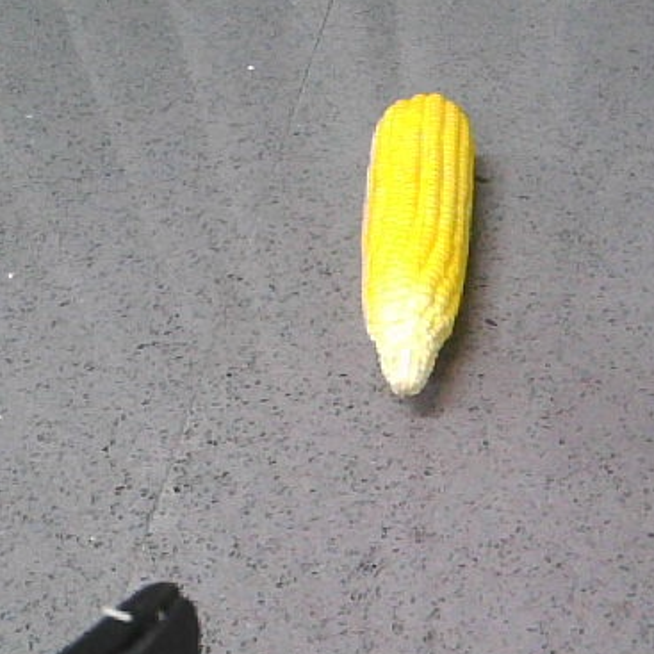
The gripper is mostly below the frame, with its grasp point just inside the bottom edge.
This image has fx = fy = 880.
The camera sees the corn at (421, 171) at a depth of 40 cm.
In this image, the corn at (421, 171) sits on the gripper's left.
